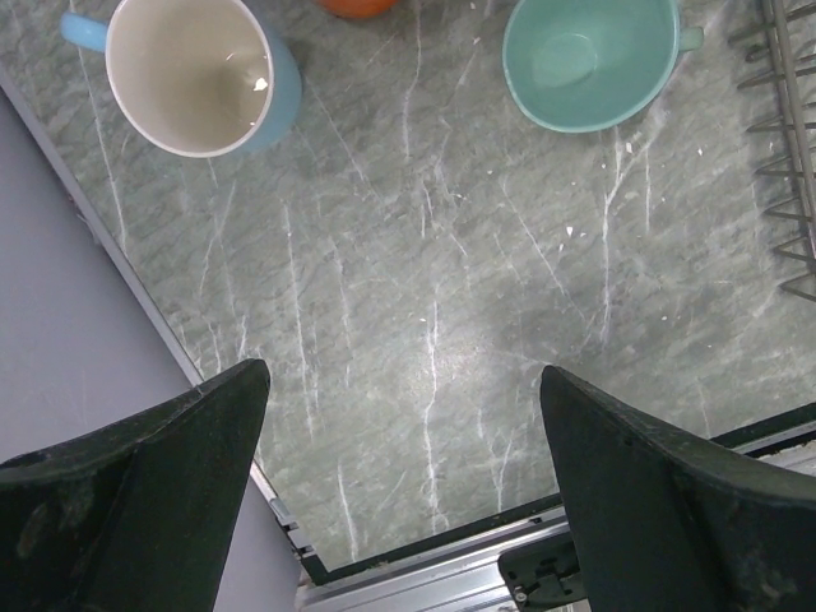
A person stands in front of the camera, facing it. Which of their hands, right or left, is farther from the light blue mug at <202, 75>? left
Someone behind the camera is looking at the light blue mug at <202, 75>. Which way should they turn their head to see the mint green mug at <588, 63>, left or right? right
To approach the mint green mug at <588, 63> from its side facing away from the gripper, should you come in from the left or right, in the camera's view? right
